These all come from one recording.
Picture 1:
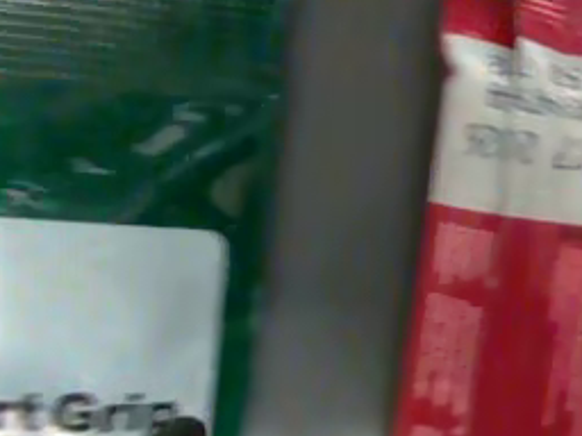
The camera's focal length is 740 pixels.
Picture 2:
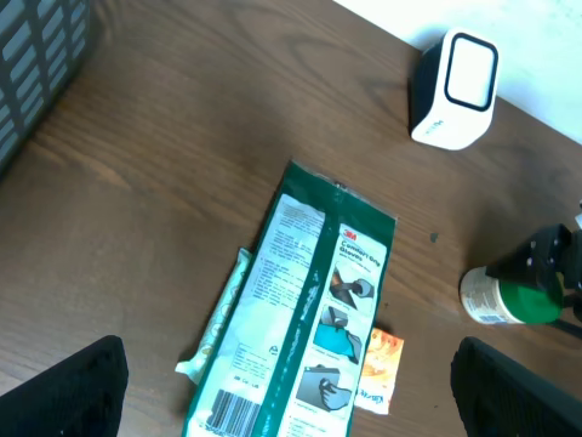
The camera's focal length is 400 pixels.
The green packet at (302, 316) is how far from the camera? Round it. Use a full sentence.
The green packet at (302, 316) is at a depth of 36 centimetres.
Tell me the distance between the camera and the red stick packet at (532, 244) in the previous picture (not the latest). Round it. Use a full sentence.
The distance between the camera and the red stick packet at (532, 244) in the previous picture (not the latest) comes out to 11 centimetres.
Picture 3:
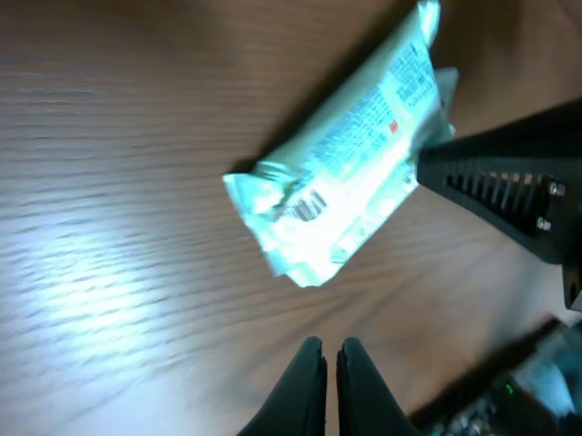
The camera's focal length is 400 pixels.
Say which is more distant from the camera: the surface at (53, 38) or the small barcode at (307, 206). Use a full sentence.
Seen from the camera, of the surface at (53, 38) and the small barcode at (307, 206) the further one is the small barcode at (307, 206).
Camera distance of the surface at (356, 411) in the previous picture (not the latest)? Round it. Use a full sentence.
The surface at (356, 411) in the previous picture (not the latest) is at a depth of 39 centimetres.
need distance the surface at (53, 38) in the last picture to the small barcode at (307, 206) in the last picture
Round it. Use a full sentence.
The distance from the surface at (53, 38) in the last picture to the small barcode at (307, 206) in the last picture is 10 centimetres.
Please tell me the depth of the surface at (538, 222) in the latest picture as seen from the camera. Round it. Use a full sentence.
The distance from the camera to the surface at (538, 222) in the latest picture is 17 centimetres.
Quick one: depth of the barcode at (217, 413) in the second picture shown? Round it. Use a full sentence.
The barcode at (217, 413) in the second picture shown sits 30 centimetres from the camera.
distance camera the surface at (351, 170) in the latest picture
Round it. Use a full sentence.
The surface at (351, 170) in the latest picture is at a depth of 17 centimetres.
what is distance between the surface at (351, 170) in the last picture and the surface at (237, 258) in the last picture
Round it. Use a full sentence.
Measured in 3D, the distance from the surface at (351, 170) in the last picture to the surface at (237, 258) in the last picture is 7 centimetres.
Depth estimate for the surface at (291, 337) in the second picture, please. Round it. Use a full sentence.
Measured from the camera, the surface at (291, 337) in the second picture is 34 centimetres away.
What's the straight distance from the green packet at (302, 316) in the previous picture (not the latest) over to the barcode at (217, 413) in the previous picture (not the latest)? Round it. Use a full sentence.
Going straight from the green packet at (302, 316) in the previous picture (not the latest) to the barcode at (217, 413) in the previous picture (not the latest) covers 11 centimetres.
